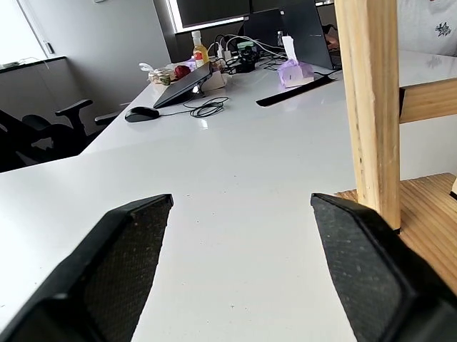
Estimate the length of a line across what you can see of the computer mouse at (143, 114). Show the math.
Physical size ~ 9.7 cm
Edge pixels: (126, 114), (158, 114)
Apparent size = 158 - 126 = 32 px
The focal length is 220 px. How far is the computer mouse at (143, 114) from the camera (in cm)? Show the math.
Distance from the camera = focal length * physical size / apparent size = 220 * 9.7 / 32 = 66.7 cm
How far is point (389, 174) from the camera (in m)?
0.167
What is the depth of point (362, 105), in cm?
14.5
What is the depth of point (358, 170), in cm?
18.5
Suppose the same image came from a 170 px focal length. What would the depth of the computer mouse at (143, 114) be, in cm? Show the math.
Distance from the camera = focal length * physical size / apparent size = 170 * 9.7 / 32 = 51.5 cm
